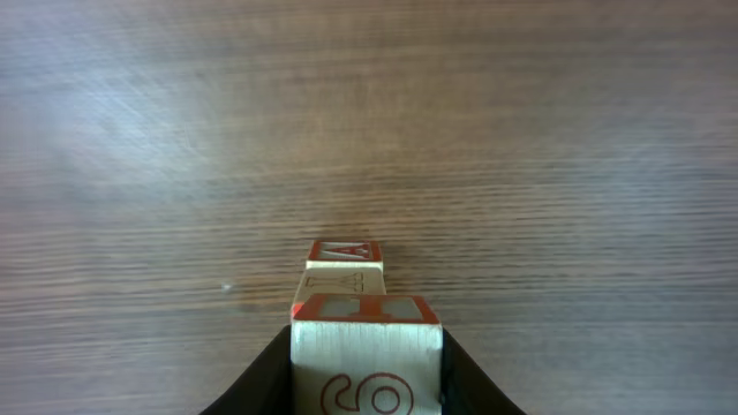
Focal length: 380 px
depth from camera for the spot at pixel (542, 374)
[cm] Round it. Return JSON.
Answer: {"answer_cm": 19}
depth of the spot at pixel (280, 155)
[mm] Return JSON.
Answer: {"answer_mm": 165}
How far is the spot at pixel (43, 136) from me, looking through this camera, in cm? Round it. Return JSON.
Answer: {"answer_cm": 16}
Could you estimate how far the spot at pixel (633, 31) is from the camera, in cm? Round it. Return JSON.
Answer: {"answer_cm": 16}
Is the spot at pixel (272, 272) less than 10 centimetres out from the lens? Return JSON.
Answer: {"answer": false}
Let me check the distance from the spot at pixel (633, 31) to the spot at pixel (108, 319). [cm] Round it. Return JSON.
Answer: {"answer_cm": 27}
